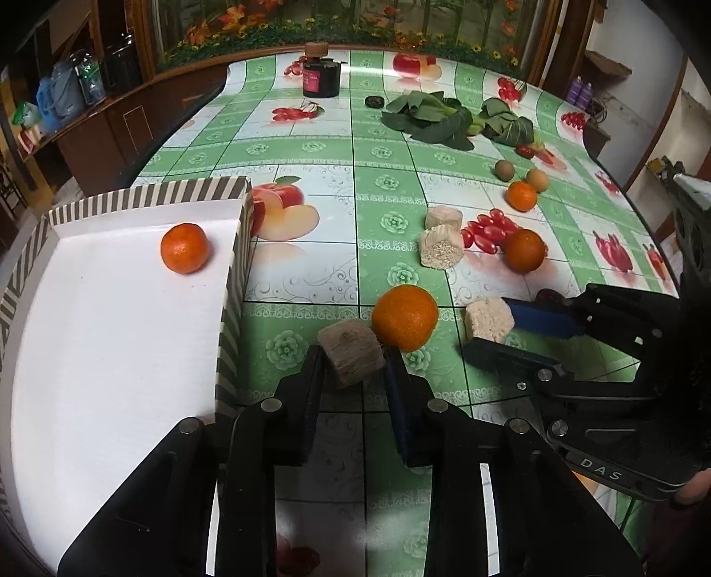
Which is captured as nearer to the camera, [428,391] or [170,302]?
[428,391]

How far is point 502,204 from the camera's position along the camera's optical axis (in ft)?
0.73

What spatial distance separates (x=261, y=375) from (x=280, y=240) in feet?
0.30

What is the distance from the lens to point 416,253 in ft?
0.59

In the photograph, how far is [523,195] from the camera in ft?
0.67

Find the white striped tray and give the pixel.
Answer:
[111,355]

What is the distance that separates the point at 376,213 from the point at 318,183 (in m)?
0.06

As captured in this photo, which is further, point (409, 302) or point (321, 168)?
point (321, 168)

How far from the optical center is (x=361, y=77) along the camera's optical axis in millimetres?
377

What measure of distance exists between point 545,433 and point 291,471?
0.11m

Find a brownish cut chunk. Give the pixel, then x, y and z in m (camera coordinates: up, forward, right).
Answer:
(351, 353), at (-0.026, 0.109, 0.000)

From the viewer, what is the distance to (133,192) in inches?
5.64

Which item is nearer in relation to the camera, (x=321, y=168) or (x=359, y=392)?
(x=359, y=392)

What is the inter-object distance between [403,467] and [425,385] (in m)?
0.05

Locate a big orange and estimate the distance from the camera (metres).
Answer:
(404,318), 0.123 metres

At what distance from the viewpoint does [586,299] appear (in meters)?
0.11

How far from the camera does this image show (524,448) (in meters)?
0.06

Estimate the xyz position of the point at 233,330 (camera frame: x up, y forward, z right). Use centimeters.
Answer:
(-2.0, 12.3, -5.7)

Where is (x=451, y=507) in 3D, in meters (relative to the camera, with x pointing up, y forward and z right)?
(-0.047, 0.043, 0.021)

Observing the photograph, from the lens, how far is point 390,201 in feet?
0.68
